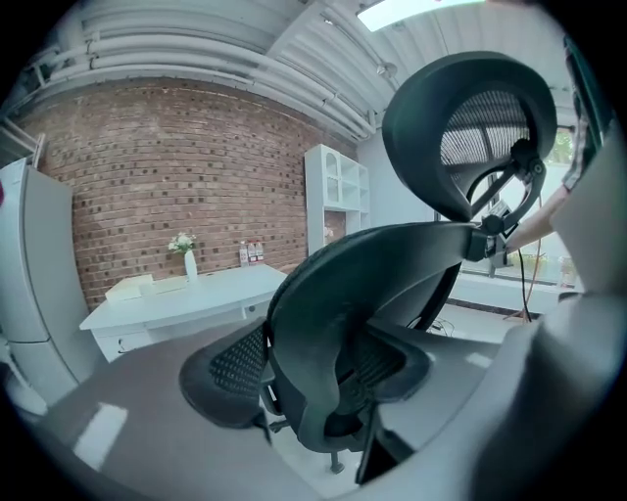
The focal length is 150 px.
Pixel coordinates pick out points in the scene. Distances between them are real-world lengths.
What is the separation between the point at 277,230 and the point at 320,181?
2.174ft

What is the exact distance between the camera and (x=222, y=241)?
3.730ft

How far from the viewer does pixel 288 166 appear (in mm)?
1486

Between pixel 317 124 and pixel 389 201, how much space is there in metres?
1.54

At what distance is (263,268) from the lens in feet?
3.93

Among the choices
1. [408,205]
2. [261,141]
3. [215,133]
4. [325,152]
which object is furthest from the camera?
[408,205]

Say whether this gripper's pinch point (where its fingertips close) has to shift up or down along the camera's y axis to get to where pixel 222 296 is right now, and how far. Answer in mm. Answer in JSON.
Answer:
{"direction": "down", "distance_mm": 215}

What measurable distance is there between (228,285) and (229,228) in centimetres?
53.9

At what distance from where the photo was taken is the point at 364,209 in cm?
208.6

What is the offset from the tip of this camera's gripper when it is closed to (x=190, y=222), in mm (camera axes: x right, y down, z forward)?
(-938, -242, 844)

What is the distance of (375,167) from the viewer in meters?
2.17

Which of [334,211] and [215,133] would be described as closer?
[215,133]

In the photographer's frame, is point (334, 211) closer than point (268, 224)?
No

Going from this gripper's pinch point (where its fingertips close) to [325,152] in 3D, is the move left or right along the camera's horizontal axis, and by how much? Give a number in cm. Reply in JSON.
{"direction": "right", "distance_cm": 14.8}

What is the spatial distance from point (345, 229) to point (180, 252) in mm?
2003

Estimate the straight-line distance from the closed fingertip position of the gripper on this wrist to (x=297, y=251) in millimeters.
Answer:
1564

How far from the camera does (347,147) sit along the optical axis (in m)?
2.16

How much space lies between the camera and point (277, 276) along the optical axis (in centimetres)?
100.9

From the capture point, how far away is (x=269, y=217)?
55.54 inches

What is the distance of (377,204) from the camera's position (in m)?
2.24

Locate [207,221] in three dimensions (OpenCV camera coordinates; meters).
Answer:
(-0.830, -0.204, 1.039)

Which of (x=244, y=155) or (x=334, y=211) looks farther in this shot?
(x=334, y=211)

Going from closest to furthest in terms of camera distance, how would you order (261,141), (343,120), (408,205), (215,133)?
1. (215,133)
2. (261,141)
3. (343,120)
4. (408,205)

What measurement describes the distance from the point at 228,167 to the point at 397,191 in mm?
2222

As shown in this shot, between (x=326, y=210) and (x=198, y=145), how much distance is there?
5.145 ft

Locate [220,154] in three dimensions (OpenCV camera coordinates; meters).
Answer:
(-0.768, -0.797, 1.029)

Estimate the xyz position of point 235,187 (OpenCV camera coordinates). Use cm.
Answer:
(-65.5, -52.2, 116.0)
